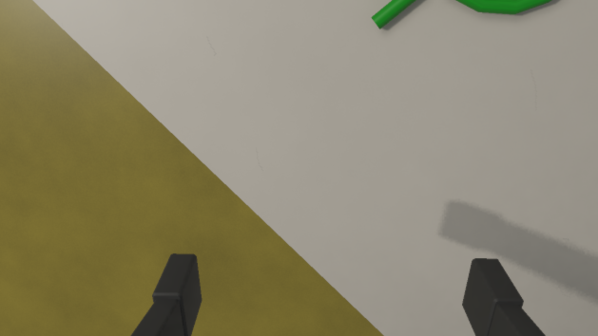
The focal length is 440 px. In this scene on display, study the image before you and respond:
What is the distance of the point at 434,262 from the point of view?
23.5 centimetres

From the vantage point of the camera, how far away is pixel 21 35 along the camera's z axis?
225 millimetres

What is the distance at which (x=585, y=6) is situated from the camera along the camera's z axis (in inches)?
7.28

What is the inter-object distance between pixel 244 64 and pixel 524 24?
127 millimetres

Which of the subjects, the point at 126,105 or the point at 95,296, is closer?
the point at 126,105

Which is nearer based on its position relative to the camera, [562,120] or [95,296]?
[562,120]

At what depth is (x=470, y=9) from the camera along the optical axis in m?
0.19

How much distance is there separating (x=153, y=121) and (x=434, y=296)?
18.0 centimetres

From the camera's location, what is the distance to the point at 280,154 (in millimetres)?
226

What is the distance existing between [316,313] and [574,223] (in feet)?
0.48

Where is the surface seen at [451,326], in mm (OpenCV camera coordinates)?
(86, 90, 248)

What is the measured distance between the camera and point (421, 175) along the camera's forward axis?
22.0 centimetres

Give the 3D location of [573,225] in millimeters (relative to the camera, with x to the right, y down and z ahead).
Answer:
(137, 29, 218)

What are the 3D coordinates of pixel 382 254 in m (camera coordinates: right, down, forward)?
(0.046, 0.047, 0.238)

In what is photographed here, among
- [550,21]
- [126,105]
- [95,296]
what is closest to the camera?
[550,21]

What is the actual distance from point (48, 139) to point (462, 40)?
0.22 metres

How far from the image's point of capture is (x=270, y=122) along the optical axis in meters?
0.22

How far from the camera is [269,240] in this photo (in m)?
0.25

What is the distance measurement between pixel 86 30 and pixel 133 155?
0.07 m

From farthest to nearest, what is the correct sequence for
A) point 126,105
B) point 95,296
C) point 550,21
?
1. point 95,296
2. point 126,105
3. point 550,21

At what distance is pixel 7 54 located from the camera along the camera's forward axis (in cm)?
23.0

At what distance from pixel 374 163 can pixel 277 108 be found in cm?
5.6
